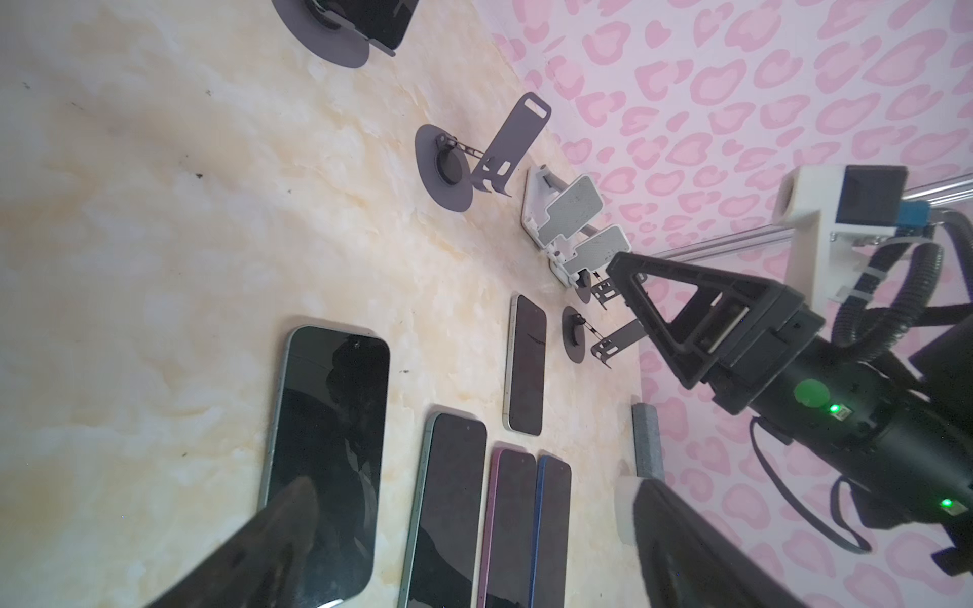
**Which direction, left or right, aligns the end effector with the phone at (329, 412)?**
I'd say left.

**Horizontally speaking, is the grey stand at (336, 43) right of the tool tip? True or false?**
false

**In gripper-forward terms, how far away is the grey stand at (336, 43) from the tips?**
About 26.2 centimetres along the axis.

**Looking at the wrist feed, should the fingers be moved up or down to point at the grey stand at (336, 43)?**
Nudge it up.

